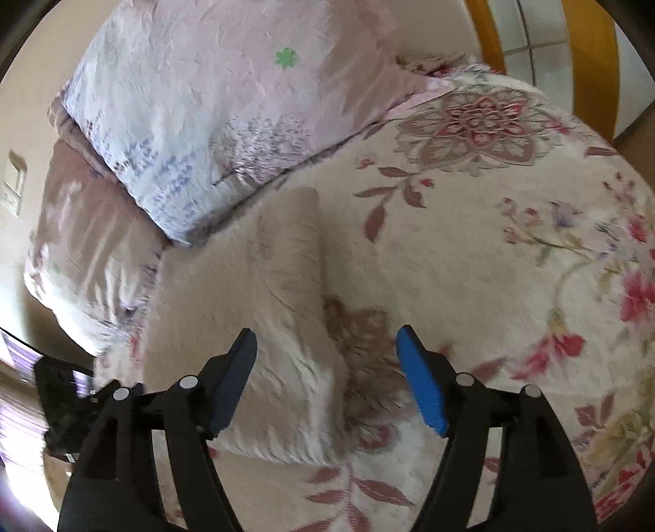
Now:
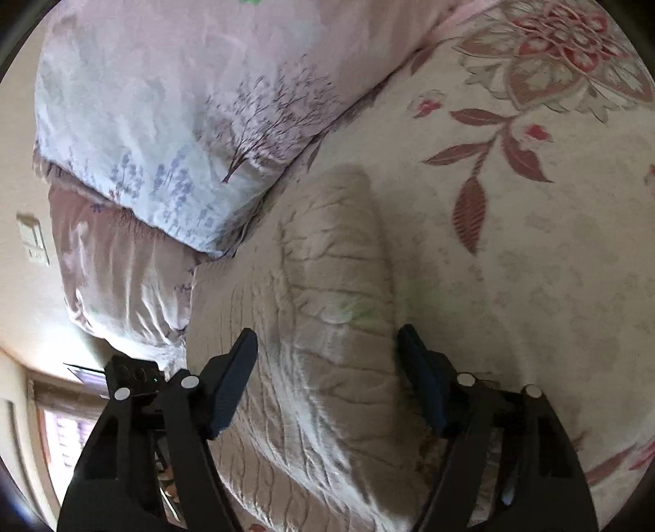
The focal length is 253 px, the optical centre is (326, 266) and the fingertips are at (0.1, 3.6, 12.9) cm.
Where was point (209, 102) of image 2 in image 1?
[228, 123]
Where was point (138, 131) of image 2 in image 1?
[167, 123]
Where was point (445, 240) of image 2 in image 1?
[358, 237]
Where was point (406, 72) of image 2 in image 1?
[361, 137]
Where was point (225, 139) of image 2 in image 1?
[227, 153]
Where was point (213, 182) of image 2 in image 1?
[206, 182]
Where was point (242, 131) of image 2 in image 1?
[241, 151]
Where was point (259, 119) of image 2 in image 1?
[256, 147]
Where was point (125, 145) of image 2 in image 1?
[151, 130]
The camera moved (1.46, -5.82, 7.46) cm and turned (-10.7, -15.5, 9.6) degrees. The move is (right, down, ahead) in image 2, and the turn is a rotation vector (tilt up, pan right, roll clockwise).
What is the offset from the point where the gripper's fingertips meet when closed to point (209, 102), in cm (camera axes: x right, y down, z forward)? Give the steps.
In image 1: (228, 123)
Lens distortion: noticeable, but triangulation still works here
With the camera's turn undone = (228, 123) rotated by (10.7, 15.5, -9.6) degrees = (267, 83)
Shift in x = 267 - 209 = 58 px
Pixels from centre = 267 - 326 = -59 px
Depth = (focal length * move right - pixels from centre * move ahead) / shift = (253 * 1.46 - (-59) * 7.46) / 58 = (369.38 - (-440.14)) / 58 = 809.52 / 58 = 14.0 cm
Right of the camera: about -8.5 cm
Down from the camera: about -12.0 cm
Offset = (right, down, depth) - fingertips = (-8.5, -12.0, 14.0) - (0.1, 3.6, 12.9) = (-8.6, -15.6, 1.1) cm
If I closed now, would that point be between the fingertips? no
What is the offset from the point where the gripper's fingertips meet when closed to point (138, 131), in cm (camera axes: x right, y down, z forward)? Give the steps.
In image 1: (167, 123)
Lens distortion: noticeable, but triangulation still works here
With the camera's turn undone = (167, 123) rotated by (10.7, 15.5, -9.6) degrees = (215, 103)
Shift in x = 215 - 138 = 77 px
Pixels from centre = 215 - 326 = -111 px
Depth = (focal length * move right - pixels from centre * move ahead) / shift = (253 * 1.46 - (-111) * 7.46) / 77 = (369.38 - (-828.06)) / 77 = 1197.44 / 77 = 15.6 cm
Right of the camera: about -17.0 cm
Down from the camera: about -12.2 cm
Offset = (right, down, depth) - fingertips = (-17.0, -12.2, 15.6) - (0.1, 3.6, 12.9) = (-17.1, -15.8, 2.7) cm
If I closed now, would that point be between the fingertips? no
